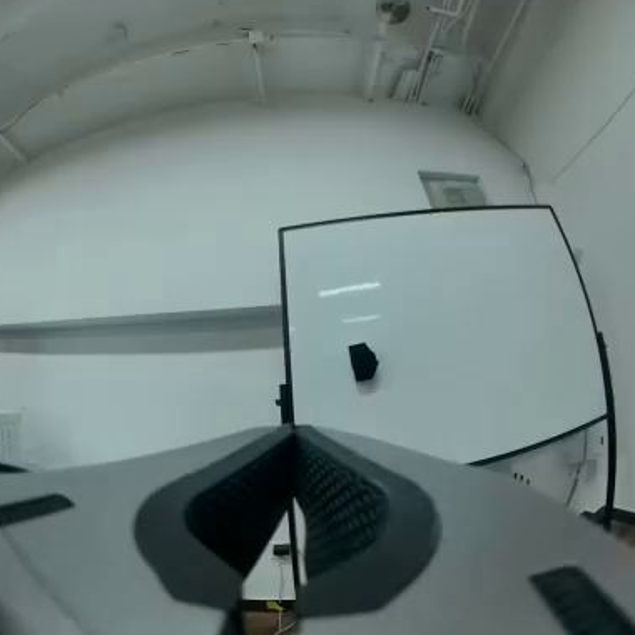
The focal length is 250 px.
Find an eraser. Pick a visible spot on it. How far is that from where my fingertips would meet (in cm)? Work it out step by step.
Where the fingertips would meet: pixel (282, 416), depth ~ 10.7 cm
Eraser: pixel (365, 360), depth ~ 72.0 cm
Ahead = object depth - fingertip depth = 72.0 - 10.7 = 61.3 cm
Right of the fingertips ~ 20.6 cm
Down from the fingertips ~ 13.2 cm
Straight-line distance = sqrt(ahead**2 + right**2 + down**2) = sqrt(61.3**2 + 20.6**2 + 13.2**2) = 66.0 cm
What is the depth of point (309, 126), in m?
1.470
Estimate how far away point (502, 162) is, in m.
1.408
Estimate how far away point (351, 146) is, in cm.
140.0
